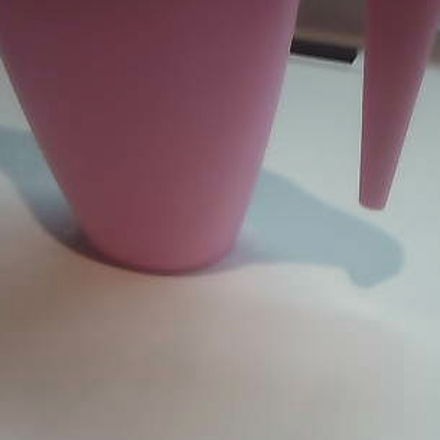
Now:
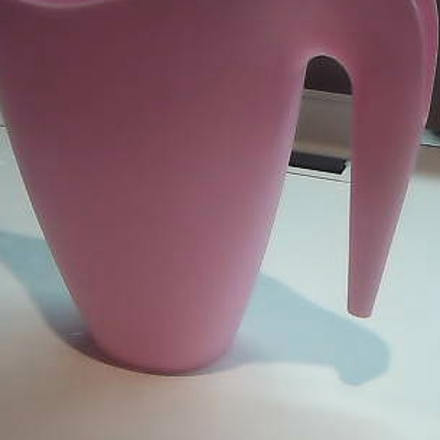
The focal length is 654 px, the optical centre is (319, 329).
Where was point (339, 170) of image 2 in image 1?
[350, 59]
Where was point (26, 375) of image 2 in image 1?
[18, 276]
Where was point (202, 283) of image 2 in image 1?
[201, 175]
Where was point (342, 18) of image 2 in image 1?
out of view
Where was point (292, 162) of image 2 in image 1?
[297, 50]
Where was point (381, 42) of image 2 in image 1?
out of view
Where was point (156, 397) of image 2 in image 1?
[156, 299]
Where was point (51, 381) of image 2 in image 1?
[45, 282]
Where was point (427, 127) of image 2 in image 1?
out of view
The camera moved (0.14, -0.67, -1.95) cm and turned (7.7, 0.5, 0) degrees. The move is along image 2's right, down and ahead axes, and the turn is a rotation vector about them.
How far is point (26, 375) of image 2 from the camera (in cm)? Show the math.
Same point in image 1: (18, 276)
Lens distortion: small
Corrected for the turn = (18, 276) rotated by (-7.7, -0.5, 0) degrees = (12, 364)
Disparity in x = 12 − 26 = -14 px
Pixels from centre = 12 − 319 = -307 px
Depth = (focal length × move right − pixels from centre × move ahead) ÷ disparity = (654 × 0.14 − (-307) × (-1.95)) ÷ (-14) = (91.56 − 598.65) ÷ (-14) = -507.09 ÷ (-14) = 36.2 cm
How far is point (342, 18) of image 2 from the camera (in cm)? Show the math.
Same point in image 1: out of view, so can't triangulate
Estimated depth ≈ 25.1 cm
